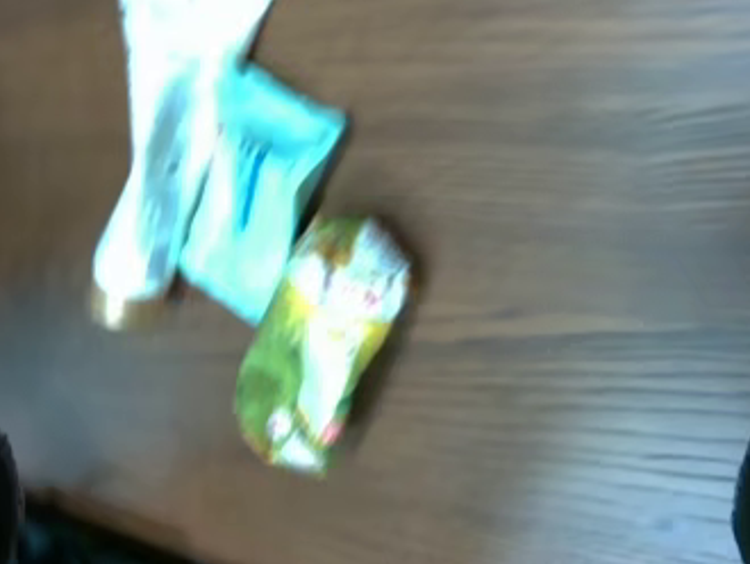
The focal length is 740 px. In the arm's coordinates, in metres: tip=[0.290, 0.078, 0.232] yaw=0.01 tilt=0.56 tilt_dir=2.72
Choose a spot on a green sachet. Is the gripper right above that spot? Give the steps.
Green sachet: pixel (339, 299)
Going straight down, the gripper lands at: (674, 183)
Offset right in the image ≈ -0.135 m
Offset up in the image ≈ -0.061 m
Image right, in the arm's axes = (cos(yaw), sin(yaw)) = (cos(0.01), sin(0.01)) = (1.000, 0.010)
Image up, in the arm's axes = (-sin(yaw), cos(yaw)) = (-0.010, 1.000)
Move = offset right * image right + offset up * image up = -0.135 * (1.000, 0.010) + (-0.061) * (-0.010, 1.000) = (-0.134, -0.062) m
Goal = tip + move = (0.290, 0.078) + (-0.134, -0.062) = (0.156, 0.016) m
Length of the move = sqrt((-0.134)^2 + (-0.062)^2) = 0.148 m
Lined up (within 0.02 m)? 0.148 >= 0.02, so no
